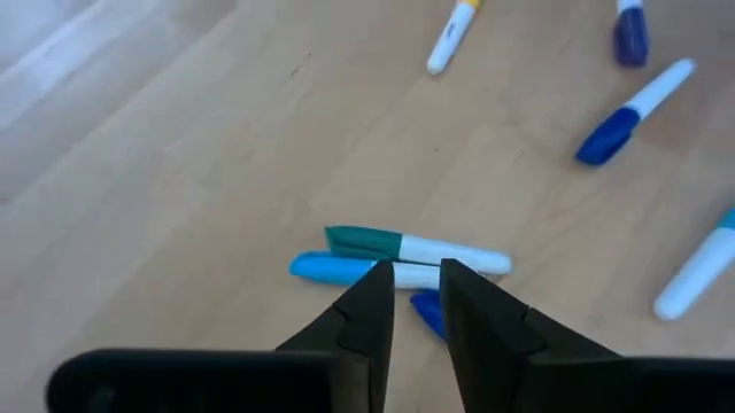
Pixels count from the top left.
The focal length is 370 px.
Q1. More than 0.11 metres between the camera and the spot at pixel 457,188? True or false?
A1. true

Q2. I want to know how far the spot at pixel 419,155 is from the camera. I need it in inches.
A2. Its depth is about 7.9 inches.

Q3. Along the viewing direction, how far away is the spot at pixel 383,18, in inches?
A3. Maybe 9.4 inches.

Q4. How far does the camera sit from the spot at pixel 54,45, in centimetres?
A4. About 24.8 centimetres.

